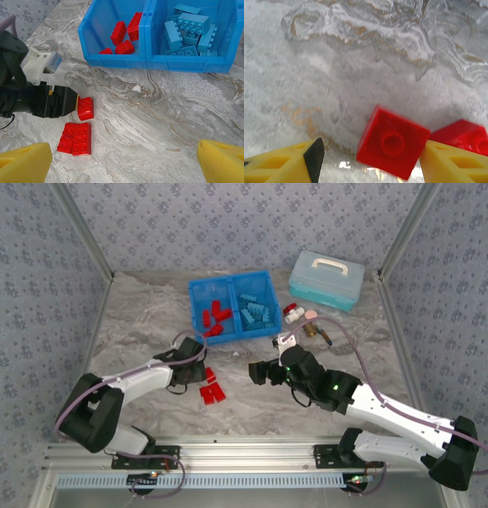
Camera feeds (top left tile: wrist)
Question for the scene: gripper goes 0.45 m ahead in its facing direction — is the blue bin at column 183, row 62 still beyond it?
no
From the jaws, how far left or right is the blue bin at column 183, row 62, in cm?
right by 11.6 cm
